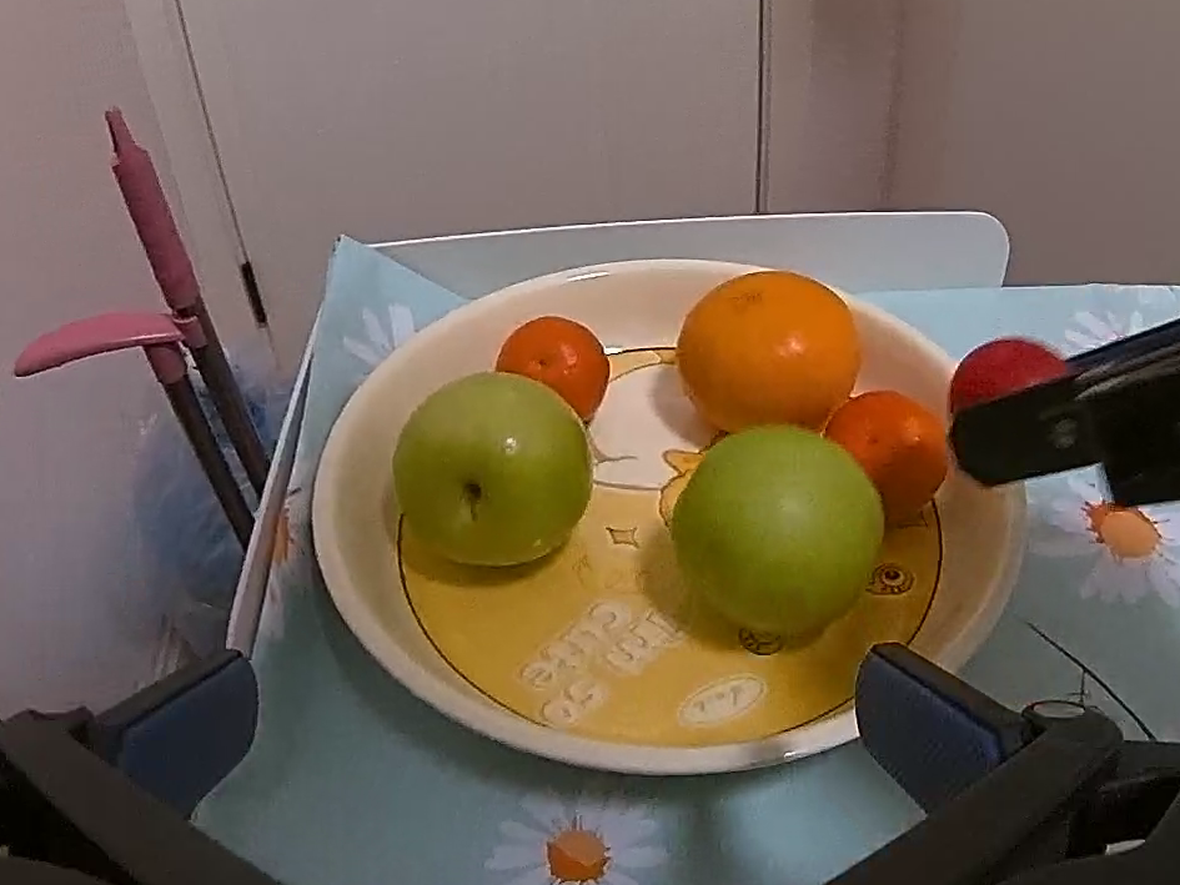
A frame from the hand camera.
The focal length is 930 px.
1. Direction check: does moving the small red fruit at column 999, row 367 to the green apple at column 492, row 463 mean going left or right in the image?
Left.
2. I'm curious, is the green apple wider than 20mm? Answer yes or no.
Yes.
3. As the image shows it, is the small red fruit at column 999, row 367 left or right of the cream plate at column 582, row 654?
Right.
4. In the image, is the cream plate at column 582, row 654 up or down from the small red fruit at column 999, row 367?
Down.
